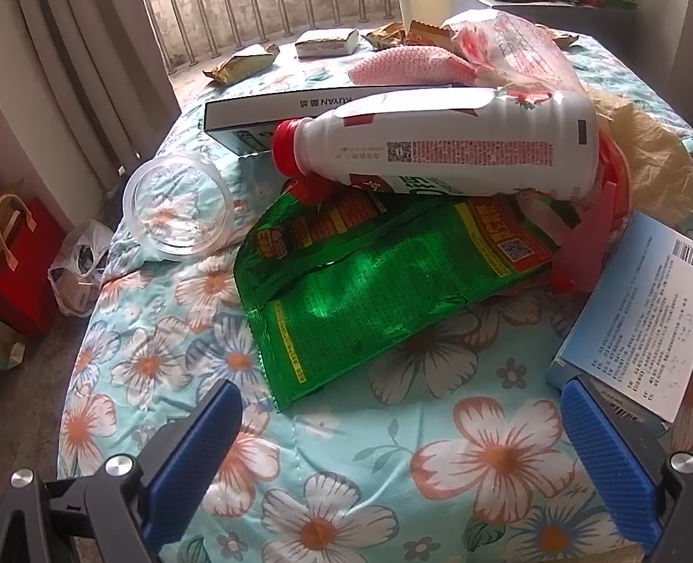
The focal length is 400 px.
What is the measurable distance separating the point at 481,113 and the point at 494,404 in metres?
0.153

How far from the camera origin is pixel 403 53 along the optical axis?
265mm

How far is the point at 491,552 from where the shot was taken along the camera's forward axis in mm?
165

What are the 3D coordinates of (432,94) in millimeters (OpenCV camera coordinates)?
(47, -107, 207)

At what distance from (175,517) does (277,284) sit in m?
0.184

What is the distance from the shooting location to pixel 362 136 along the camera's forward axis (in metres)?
0.217

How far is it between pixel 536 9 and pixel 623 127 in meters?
0.910

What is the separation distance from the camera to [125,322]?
0.267m

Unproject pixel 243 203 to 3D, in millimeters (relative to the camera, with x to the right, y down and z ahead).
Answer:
(-84, -62, 311)

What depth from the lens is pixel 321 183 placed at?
25.6 cm

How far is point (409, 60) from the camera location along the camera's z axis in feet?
0.852

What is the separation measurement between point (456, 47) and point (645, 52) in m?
1.350

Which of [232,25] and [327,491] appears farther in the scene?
[232,25]

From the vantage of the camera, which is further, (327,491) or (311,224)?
(311,224)

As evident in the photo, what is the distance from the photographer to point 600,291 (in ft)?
0.601

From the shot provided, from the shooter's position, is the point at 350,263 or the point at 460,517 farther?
the point at 350,263

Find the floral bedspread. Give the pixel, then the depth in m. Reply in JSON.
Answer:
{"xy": [375, 445], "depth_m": 0.188}

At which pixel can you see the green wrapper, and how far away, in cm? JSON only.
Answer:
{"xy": [375, 276], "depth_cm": 22.2}

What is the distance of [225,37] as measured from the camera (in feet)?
6.513

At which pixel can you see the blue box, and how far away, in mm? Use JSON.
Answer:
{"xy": [642, 328], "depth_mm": 163}
